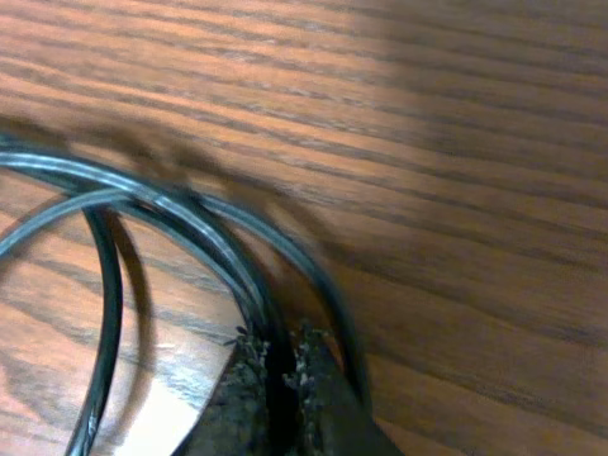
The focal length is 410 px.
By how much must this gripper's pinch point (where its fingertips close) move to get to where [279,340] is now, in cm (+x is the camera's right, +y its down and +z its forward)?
(0.2, -0.8, 0.1)

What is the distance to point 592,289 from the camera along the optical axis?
0.337 ft

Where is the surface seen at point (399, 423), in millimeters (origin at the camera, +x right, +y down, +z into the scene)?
(23, 47, 100)

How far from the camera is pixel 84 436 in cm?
9.7

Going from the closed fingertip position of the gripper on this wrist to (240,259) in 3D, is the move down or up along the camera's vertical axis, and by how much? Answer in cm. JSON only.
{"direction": "up", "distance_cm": 2.7}

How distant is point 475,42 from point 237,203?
0.08m

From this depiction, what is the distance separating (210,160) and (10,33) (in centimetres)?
7.8

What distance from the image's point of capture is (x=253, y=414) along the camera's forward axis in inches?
2.67

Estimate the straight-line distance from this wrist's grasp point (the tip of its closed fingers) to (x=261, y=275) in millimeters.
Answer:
24

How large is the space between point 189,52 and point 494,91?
3.29 inches

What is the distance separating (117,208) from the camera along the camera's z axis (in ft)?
0.34

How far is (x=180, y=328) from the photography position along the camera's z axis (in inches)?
4.14

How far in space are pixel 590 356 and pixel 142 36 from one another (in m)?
0.14

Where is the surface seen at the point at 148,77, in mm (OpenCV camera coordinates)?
(-45, -43, 115)

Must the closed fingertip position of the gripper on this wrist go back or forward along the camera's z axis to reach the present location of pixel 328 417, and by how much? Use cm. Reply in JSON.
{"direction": "back", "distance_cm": 3.4}

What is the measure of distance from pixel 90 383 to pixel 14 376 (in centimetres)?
2.6

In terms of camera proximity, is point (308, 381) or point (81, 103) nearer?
point (308, 381)

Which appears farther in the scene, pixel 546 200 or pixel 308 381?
pixel 546 200

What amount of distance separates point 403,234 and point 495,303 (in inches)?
1.07

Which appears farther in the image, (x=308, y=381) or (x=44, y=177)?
(x=44, y=177)

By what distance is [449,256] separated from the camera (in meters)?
0.10

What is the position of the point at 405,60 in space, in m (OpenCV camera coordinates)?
(0.027, -0.045, 0.112)

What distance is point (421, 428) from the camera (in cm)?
10.0

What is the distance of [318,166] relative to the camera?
4.31 inches

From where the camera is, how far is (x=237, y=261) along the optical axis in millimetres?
99
